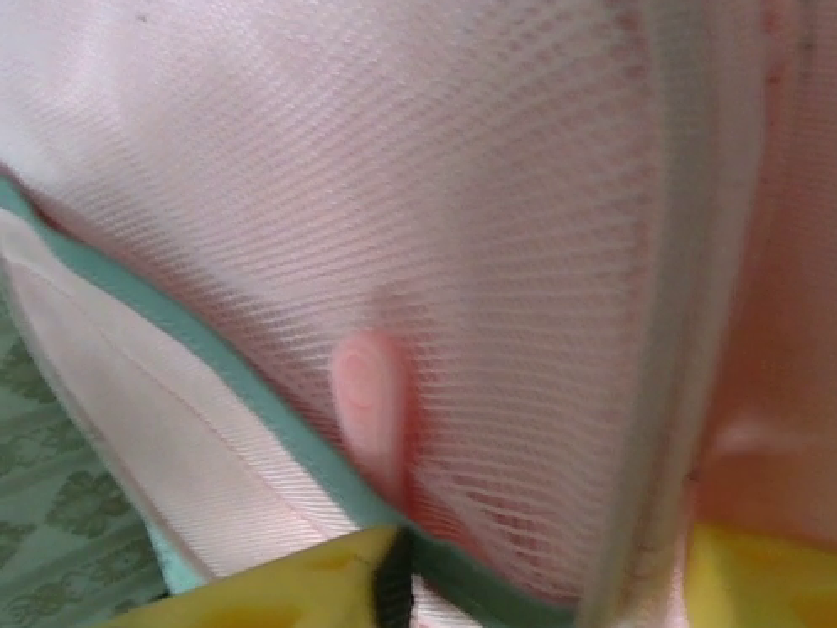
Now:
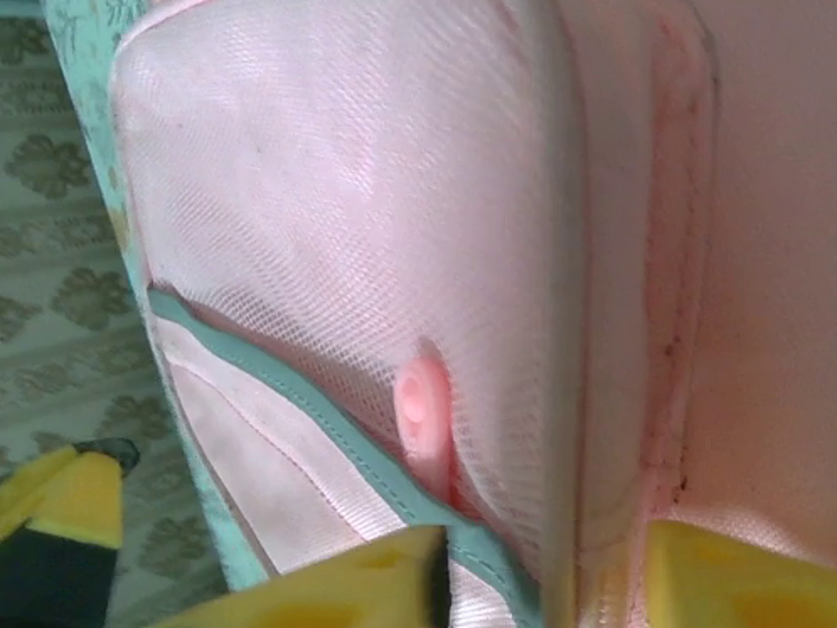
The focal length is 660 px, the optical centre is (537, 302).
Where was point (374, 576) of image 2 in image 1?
on the gripper
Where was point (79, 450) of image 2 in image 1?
out of view
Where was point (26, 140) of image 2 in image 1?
out of view
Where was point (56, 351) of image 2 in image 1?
out of view
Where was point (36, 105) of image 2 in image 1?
out of view
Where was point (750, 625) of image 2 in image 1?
on the gripper
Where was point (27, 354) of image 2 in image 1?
out of view
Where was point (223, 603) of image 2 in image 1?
on the gripper
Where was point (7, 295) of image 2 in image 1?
out of view
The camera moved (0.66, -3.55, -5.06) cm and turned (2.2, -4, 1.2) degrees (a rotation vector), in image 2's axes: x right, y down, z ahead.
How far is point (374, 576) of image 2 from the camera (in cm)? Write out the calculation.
Same point in image 1: it moves with the camera, so can't triangulate
Estimated depth ≈ 7.4 cm
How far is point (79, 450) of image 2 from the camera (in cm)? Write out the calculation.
Same point in image 1: out of view, so can't triangulate
Estimated depth ≈ 28.2 cm
